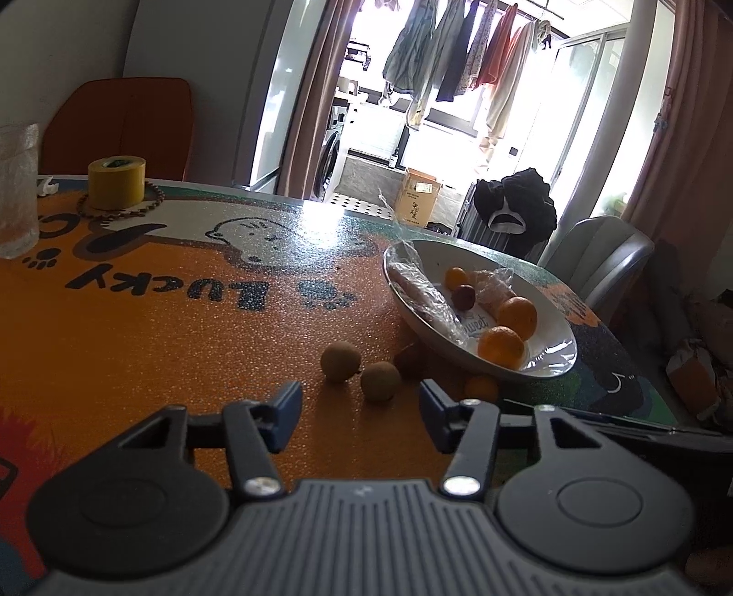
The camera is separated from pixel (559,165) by 1629 mm.
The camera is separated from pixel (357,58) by 2338 mm.
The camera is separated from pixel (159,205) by 351 mm.
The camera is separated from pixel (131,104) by 641 mm.
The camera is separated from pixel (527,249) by 1494 mm.
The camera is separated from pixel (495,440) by 77 mm.
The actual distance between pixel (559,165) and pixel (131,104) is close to 2010 mm.
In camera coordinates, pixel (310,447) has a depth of 171 mm.
